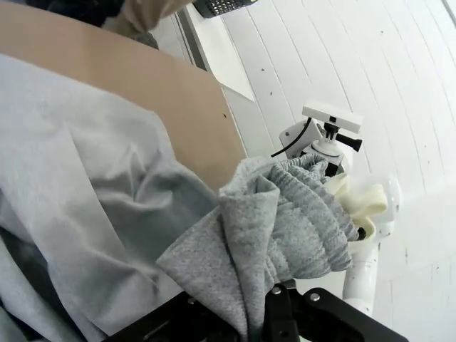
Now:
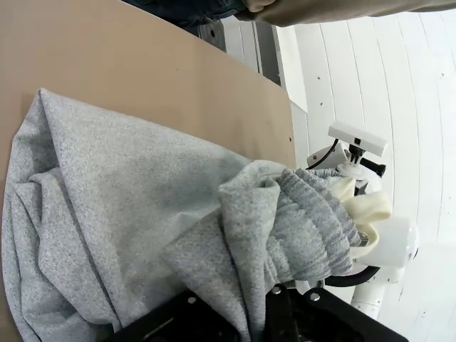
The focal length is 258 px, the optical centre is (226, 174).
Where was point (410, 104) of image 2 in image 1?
[357, 68]
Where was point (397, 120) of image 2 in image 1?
[349, 87]
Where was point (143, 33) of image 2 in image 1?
[31, 21]
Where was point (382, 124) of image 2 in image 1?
[335, 94]
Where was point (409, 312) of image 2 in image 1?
[421, 272]
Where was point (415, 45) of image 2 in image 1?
[347, 11]
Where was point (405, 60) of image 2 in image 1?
[340, 29]
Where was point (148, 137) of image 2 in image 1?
[31, 75]
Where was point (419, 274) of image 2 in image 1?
[418, 231]
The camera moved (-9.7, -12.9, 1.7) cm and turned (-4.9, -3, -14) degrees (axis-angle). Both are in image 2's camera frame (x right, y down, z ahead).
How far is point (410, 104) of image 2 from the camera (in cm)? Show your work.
In image 1: (357, 68)
Lens distortion: too large to triangulate
Estimated depth ~ 134.3 cm
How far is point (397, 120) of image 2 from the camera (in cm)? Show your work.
In image 1: (349, 87)
Lens distortion: too large to triangulate
Estimated depth ~ 140.3 cm
